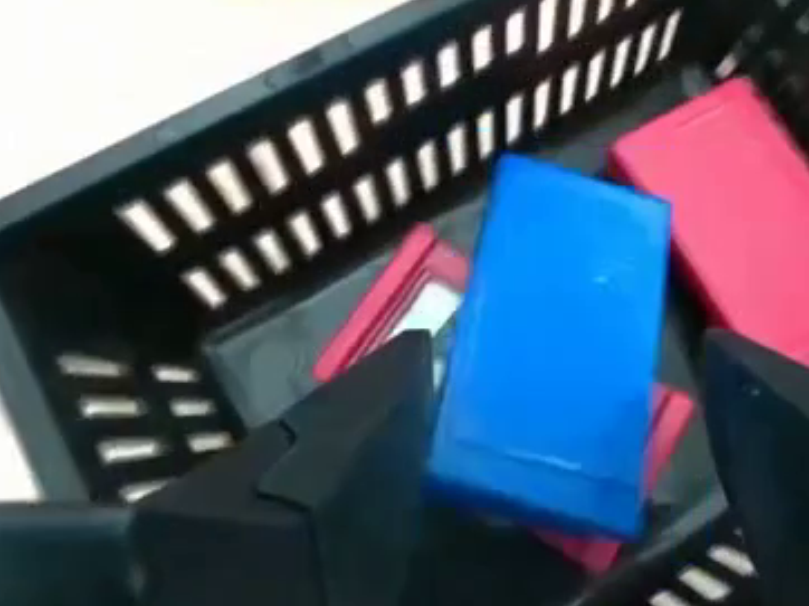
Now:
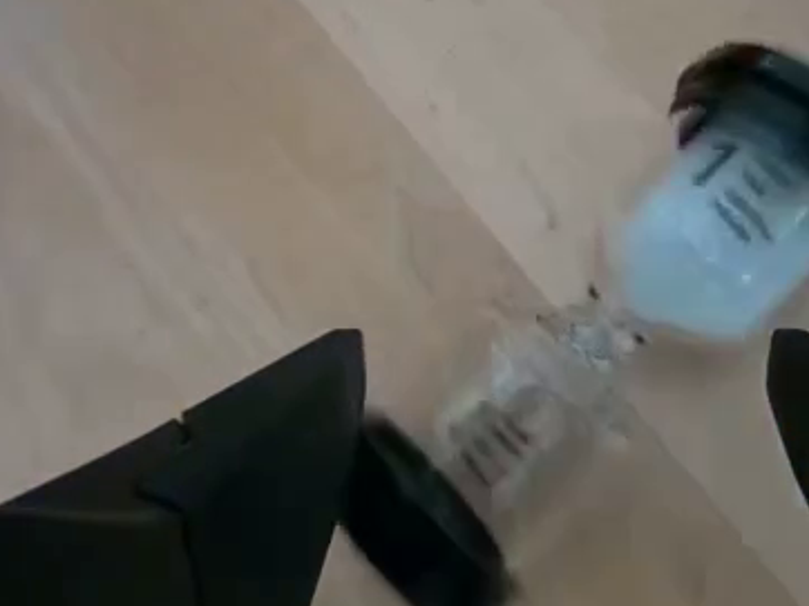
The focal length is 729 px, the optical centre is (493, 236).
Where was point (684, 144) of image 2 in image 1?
out of view
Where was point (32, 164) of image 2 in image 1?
out of view
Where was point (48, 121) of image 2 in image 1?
out of view
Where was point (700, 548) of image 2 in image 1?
out of view
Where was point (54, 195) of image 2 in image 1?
out of view
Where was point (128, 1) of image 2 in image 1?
out of view
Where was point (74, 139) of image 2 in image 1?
out of view
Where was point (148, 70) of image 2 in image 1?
out of view
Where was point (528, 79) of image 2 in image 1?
out of view
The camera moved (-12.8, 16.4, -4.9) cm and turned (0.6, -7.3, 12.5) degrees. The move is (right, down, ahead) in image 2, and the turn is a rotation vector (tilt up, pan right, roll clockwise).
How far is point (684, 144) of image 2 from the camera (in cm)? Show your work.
Match in image 1: out of view, so can't triangulate
Depth ≈ 12.6 cm
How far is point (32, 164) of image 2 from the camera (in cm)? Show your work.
Match in image 1: out of view, so can't triangulate
Depth ≈ 17.8 cm
